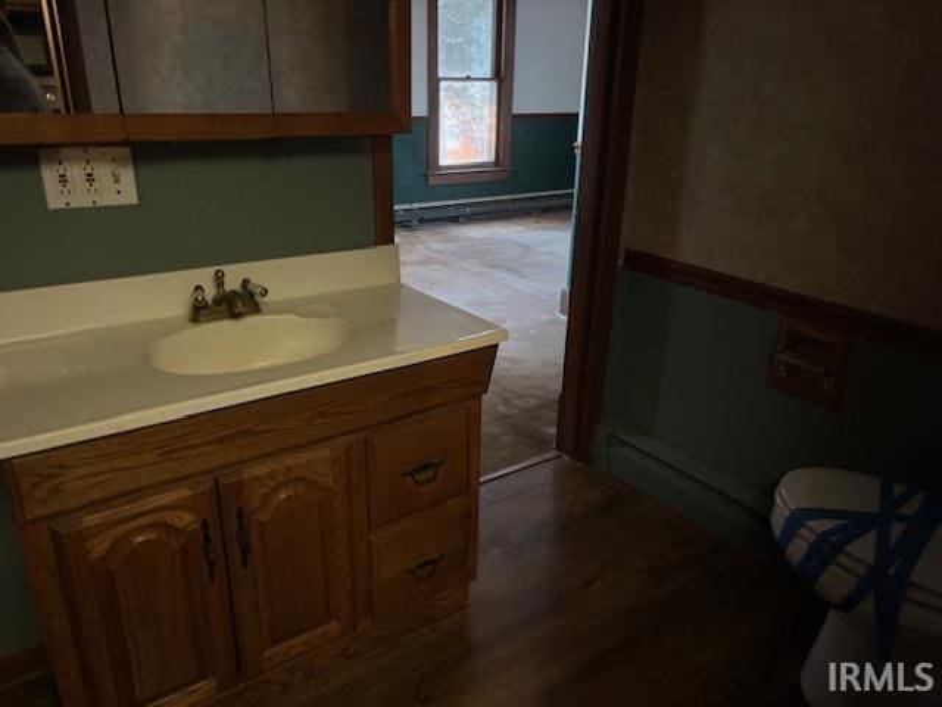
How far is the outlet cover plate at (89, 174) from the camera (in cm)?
146.9
